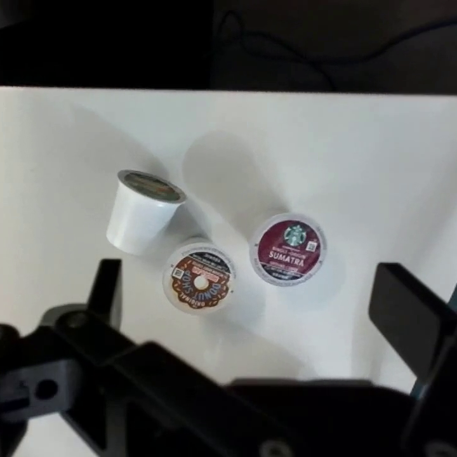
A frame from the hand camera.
Prompt: Any idea how wide the purple lid seen at <289, 250> is? Report lengths in inches. Leave out the unit.
Response: 2.0

Prompt: Give me the depth of the brown donut lid seen at <200, 279>. Report lengths in inches. Leave out the unit.
Response: 12.5

